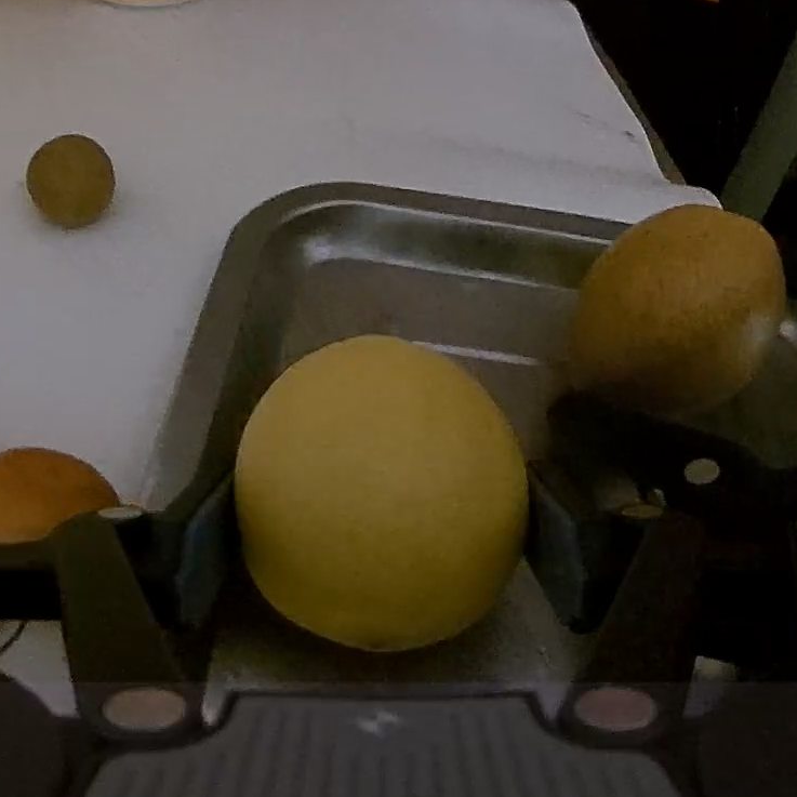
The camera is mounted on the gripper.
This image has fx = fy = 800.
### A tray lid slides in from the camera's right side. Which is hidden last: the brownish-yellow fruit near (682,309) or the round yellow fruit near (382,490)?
The round yellow fruit

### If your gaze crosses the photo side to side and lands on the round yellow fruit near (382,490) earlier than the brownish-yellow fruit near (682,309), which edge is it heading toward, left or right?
Right

